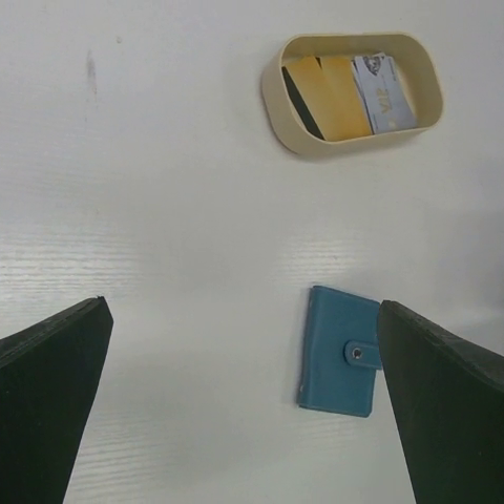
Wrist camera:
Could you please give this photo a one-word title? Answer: Tabletop
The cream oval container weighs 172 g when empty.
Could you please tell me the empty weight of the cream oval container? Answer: 172 g
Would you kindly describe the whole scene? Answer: A pale tabletop is seen from above, with two dark gripper fingers reaching in from the lower corners. A cream oval container holding several cards sits near the top, and a blue snap-closed wallet or card holder lies near the right-hand finger.
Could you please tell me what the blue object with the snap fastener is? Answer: It looks like a small wallet or card holder with a snap strap.
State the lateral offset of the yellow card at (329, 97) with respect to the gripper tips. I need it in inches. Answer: right 2.7
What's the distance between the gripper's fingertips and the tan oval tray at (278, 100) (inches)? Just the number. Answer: 11.6
